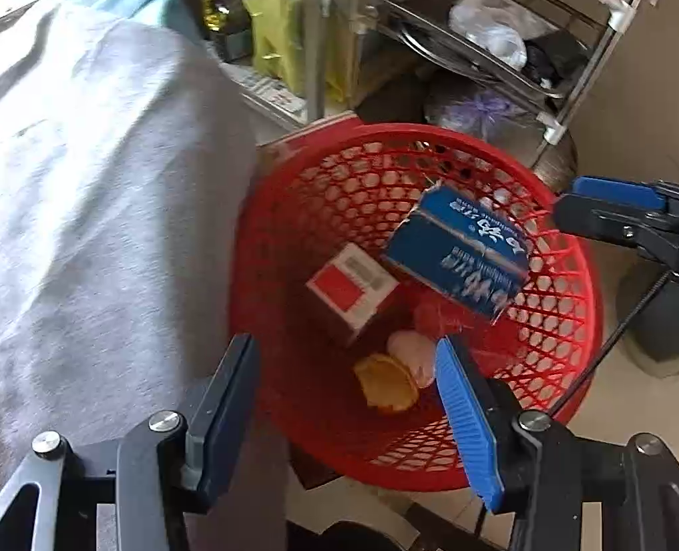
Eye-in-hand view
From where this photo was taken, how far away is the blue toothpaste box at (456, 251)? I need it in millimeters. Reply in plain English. Somewhere near 257 millimeters.
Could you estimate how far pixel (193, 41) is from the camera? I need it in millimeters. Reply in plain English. 229 millimeters, roughly.
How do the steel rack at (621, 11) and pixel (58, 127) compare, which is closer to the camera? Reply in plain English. Pixel (58, 127), I think.
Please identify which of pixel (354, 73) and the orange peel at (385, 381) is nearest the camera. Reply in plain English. The nearer one is the orange peel at (385, 381).
